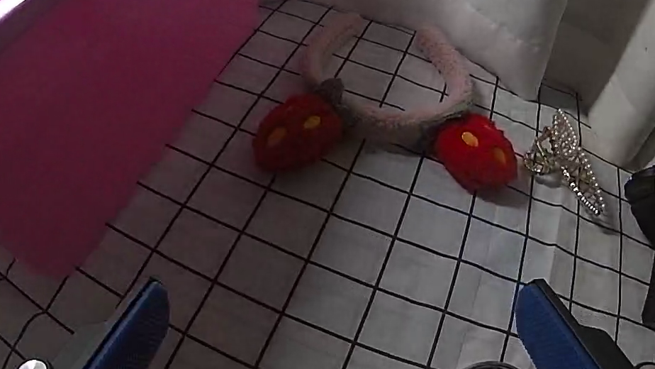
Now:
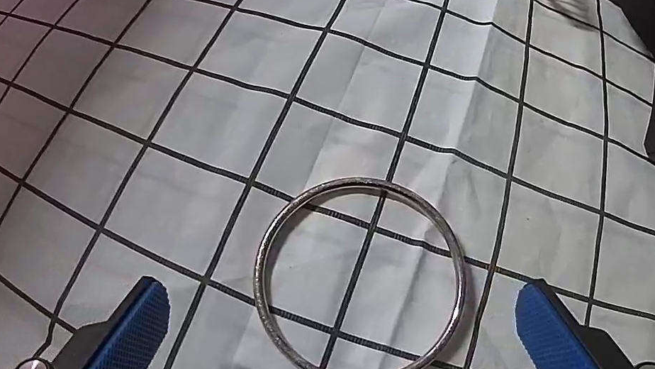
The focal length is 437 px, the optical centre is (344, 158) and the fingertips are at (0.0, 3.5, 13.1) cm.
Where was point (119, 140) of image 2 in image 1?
[332, 340]
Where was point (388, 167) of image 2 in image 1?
[501, 352]
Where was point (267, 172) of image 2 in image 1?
[436, 361]
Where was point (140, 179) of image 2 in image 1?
[353, 368]
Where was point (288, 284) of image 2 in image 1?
out of view
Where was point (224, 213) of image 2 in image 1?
out of view
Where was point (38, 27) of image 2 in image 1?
[225, 229]
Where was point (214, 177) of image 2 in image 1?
[405, 366]
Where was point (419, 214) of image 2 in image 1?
out of view
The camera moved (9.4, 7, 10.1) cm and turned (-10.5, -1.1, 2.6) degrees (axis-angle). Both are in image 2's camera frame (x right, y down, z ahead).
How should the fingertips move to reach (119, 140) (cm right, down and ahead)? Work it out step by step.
Match in image 1: (332, 340)
Lens distortion: too large to triangulate
Depth ~ 16.1 cm
Right of the camera ~ -9.2 cm
Down from the camera ~ -0.7 cm
From the fingertips = (right, down, depth) - fingertips = (-9.2, -0.7, 16.1) - (0.0, 3.5, 13.1) = (-9.2, -4.2, 3.0) cm
Between the fingers? no
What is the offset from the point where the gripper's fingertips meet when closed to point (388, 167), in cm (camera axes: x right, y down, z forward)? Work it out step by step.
Match in image 1: (501, 352)
Lens distortion: too large to triangulate
Depth ~ 16.5 cm
Right of the camera = (x - centre x) * depth / focal length = (388 - 344) * 16.5 / 437 = 1.7 cm
Down from the camera = (y - centre y) * depth / focal length = (167 - 158) * 16.5 / 437 = 0.3 cm
From the fingertips = (right, down, depth) - fingertips = (1.7, 0.3, 16.5) - (0.0, 3.5, 13.1) = (1.7, -3.2, 3.4) cm
Between the fingers? no
